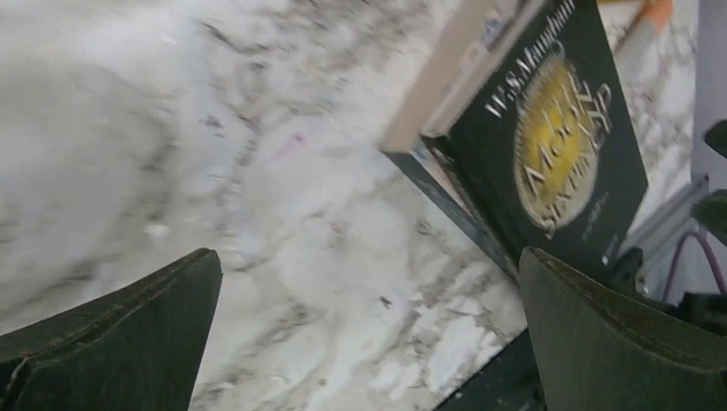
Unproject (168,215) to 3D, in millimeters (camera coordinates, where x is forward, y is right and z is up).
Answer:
(194, -73, -4)

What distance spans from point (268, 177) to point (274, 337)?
0.244 ft

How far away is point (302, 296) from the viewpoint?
0.24 m

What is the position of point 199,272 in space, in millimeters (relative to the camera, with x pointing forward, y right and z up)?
(135, -43, -17)

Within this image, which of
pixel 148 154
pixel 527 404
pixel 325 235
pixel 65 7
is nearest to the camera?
pixel 65 7

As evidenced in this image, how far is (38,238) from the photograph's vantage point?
0.17 meters

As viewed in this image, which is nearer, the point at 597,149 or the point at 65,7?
the point at 65,7

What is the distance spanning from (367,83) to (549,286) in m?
0.15

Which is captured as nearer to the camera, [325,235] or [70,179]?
[70,179]

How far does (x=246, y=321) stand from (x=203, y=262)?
92mm

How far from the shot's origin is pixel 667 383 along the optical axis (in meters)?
0.07

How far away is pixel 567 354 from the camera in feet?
0.35

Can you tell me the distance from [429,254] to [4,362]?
0.24 metres

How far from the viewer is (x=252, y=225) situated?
8.57 inches

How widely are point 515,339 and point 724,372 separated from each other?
34.2 cm

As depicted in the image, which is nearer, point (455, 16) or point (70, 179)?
point (70, 179)

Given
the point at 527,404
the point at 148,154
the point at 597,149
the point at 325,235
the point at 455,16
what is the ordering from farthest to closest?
the point at 527,404, the point at 597,149, the point at 455,16, the point at 325,235, the point at 148,154

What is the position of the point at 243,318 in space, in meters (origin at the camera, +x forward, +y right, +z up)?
(0.222, -0.052, -0.049)

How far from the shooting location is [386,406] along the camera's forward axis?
293 mm

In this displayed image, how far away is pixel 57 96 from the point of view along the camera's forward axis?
0.540 ft

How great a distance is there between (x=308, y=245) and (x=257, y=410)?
0.258ft

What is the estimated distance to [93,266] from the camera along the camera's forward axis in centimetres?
18.0

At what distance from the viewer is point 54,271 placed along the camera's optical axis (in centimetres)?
17.2
